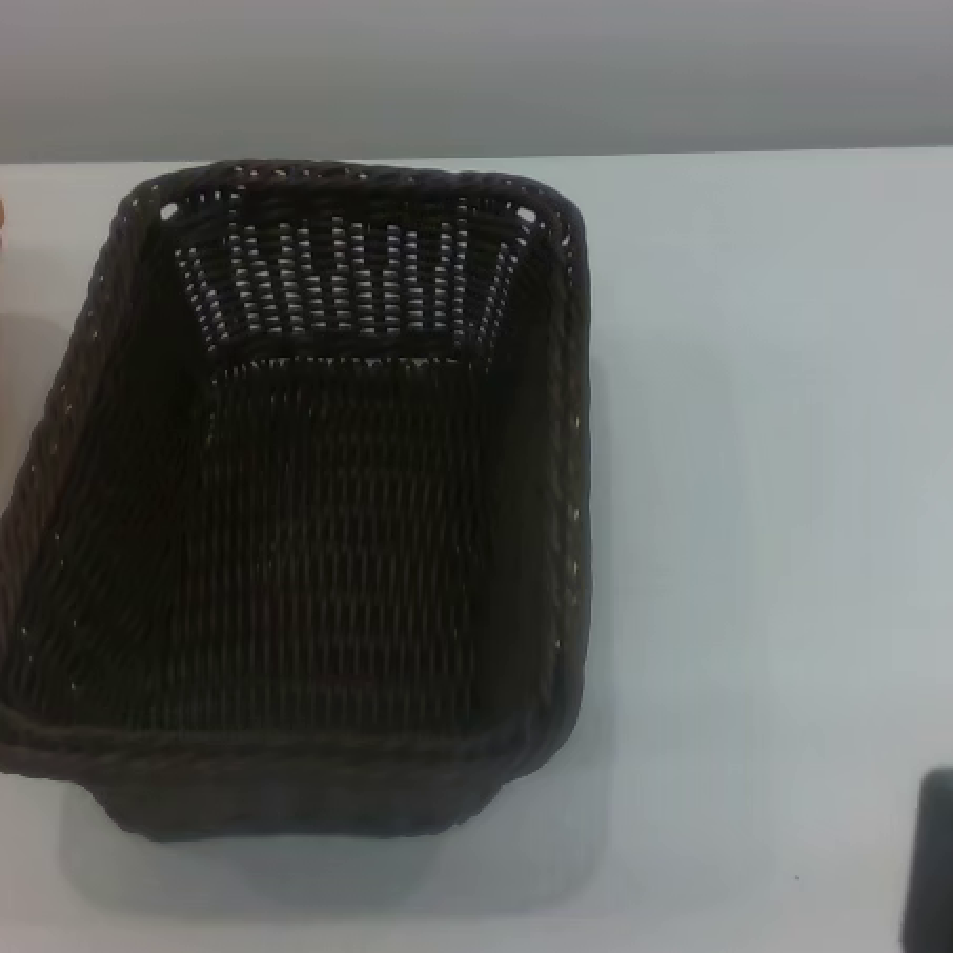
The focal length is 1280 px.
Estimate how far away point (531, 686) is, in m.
0.406
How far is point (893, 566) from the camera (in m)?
0.549
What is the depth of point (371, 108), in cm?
77.4
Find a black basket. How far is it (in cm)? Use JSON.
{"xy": [259, 752], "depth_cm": 38.0}
